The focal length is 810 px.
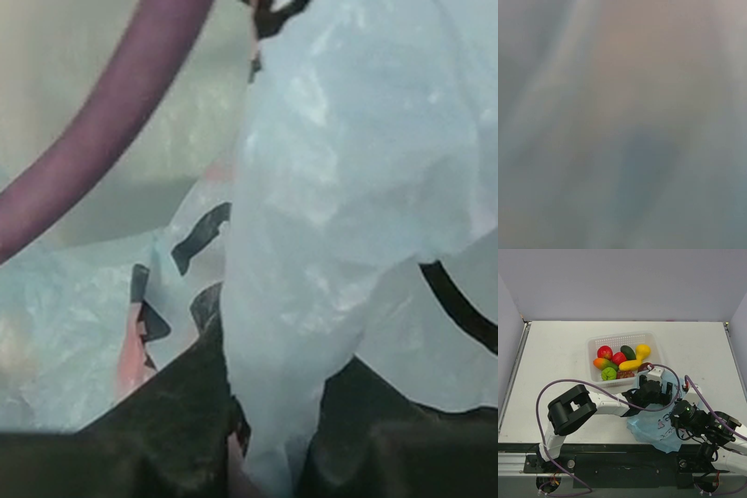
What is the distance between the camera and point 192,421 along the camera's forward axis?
0.084 meters

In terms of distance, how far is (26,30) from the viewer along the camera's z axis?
11.85 inches

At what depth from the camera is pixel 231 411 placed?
0.090m

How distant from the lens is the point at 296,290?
0.290 feet

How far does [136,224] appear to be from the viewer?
31.5 centimetres

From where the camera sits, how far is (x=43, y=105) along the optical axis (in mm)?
306

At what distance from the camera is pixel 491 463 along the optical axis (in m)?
0.033

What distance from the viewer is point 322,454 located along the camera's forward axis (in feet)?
0.242

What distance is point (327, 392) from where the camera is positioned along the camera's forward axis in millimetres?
91
